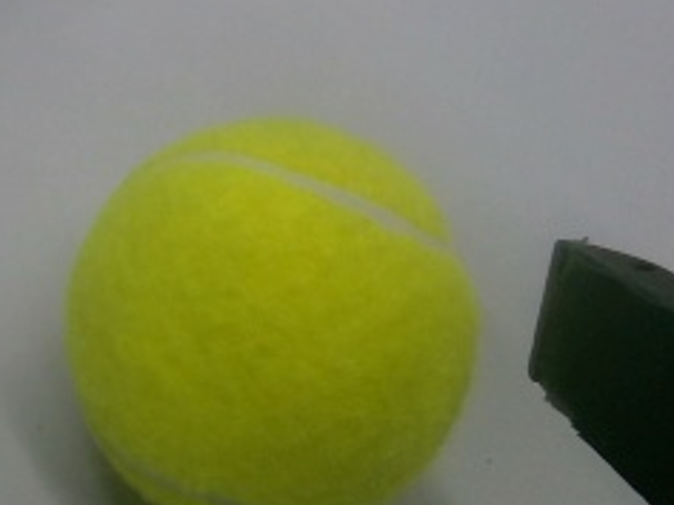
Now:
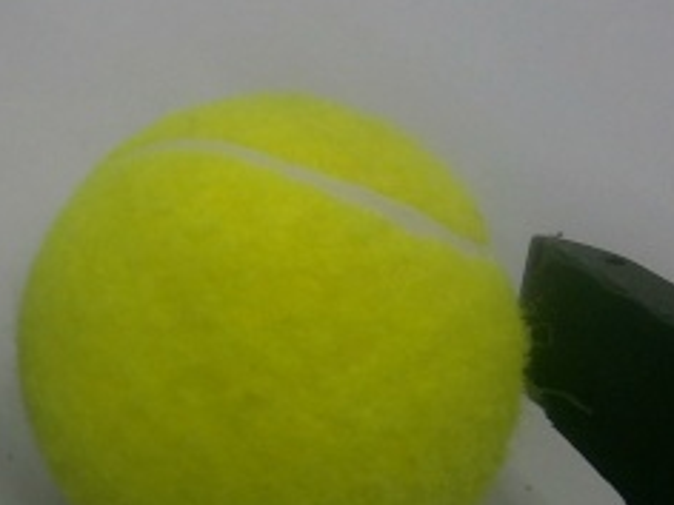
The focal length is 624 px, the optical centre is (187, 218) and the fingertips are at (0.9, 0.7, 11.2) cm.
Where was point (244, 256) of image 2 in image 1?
[258, 242]
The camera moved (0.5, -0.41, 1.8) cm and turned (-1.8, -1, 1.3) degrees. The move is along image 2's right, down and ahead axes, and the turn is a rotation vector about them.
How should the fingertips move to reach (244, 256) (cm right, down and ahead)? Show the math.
In image 1: (258, 242)
Lens distortion: small
With the camera's turn undone = (258, 242) rotated by (1.8, 1, -1.3) degrees = (269, 221)
Shift in y = 221 - 256 = -35 px
Pixels from centre = 221 - 218 = 3 px
Depth = (focal length * move down - pixels from centre * move ahead) / shift = (624 * (-0.41) - 3 * 1.8) / (-35) = (-255.84 - 5.4) / (-35) = -261.24 / (-35) = 7.5 cm
Right of the camera = (x - centre x) * depth / focal length = (244 - 187) * 7.5 / 624 = 0.7 cm
Down from the camera = (y - centre y) * depth / focal length = (256 - 218) * 7.5 / 624 = 0.5 cm
Offset = (right, down, depth) - fingertips = (0.7, 0.5, 7.5) - (0.9, 0.7, 11.2) = (-0.2, -0.2, -3.7) cm
Would the fingertips close on that exact spot? maybe
